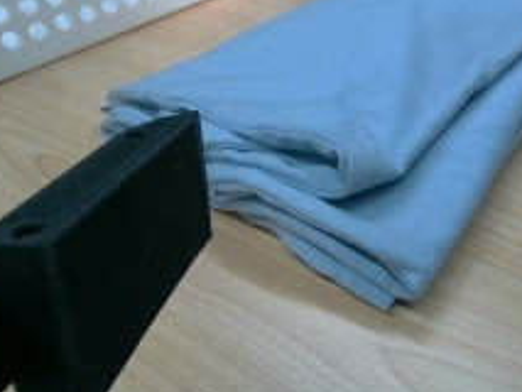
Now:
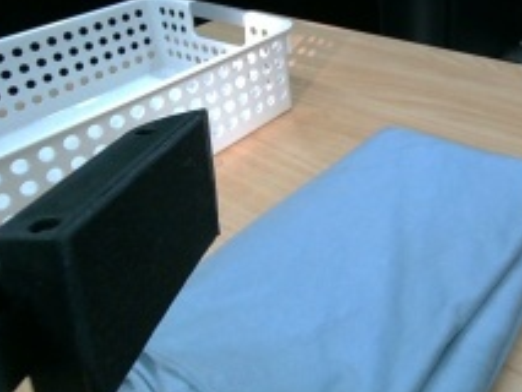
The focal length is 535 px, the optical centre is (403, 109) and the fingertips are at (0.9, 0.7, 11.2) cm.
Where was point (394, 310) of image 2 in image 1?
[416, 72]
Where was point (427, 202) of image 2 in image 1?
[446, 1]
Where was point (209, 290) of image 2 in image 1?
[218, 62]
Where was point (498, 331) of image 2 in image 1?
out of view
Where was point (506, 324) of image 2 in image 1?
out of view
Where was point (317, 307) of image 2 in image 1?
[334, 74]
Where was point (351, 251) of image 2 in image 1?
[368, 36]
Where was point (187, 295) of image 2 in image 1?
[192, 64]
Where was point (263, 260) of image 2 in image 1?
[274, 44]
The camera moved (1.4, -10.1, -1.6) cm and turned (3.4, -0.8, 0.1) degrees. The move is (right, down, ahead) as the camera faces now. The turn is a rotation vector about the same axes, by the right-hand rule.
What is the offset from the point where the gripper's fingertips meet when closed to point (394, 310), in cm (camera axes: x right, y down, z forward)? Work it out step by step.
In image 1: (416, 72)
Lens distortion: small
Without the rotation = (416, 72) rotated by (-3.4, 0.8, -0.1) degrees = (423, 104)
Shift in y = 104 − 310 = -206 px
Pixels from centre = 104 − 109 = -5 px
Depth = (focal length × move down − pixels from centre × move ahead) / shift = (535 × (-10.1) − (-5) × (-1.6)) / (-206) = (-5403.5 − 8) / (-206) = -5411.5 / (-206) = 26.3 cm
Right of the camera = (x − centre x) × depth / focal length = (394 − 403) × 26.3 / 535 = -0.4 cm
Down from the camera = (y − centre y) × depth / focal length = (310 − 109) × 26.3 / 535 = 9.9 cm
Offset = (right, down, depth) − fingertips = (-0.4, 9.9, 26.3) − (0.9, 0.7, 11.2) = (-1.3, 9.2, 15.1) cm
Between the fingers? no
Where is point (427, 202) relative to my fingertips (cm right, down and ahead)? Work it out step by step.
In image 1: (446, 1)
Lens distortion: small
Without the rotation = (446, 1) rotated by (-3.4, 0.8, -0.1) degrees = (453, 33)
Shift in y = 33 − 202 = -169 px
Pixels from centre = 33 − 109 = -76 px
Depth = (focal length × move down − pixels from centre × move ahead) / shift = (535 × (-10.1) − (-76) × (-1.6)) / (-169) = (-5403.5 − 121.6) / (-169) = -5525.1 / (-169) = 32.7 cm
Right of the camera = (x − centre x) × depth / focal length = (427 − 403) × 32.7 / 535 = 1.5 cm
Down from the camera = (y − centre y) × depth / focal length = (202 − 109) × 32.7 / 535 = 5.7 cm
Offset = (right, down, depth) − fingertips = (1.5, 5.7, 32.7) − (0.9, 0.7, 11.2) = (0.6, 5.0, 21.5) cm
Between the fingers? no
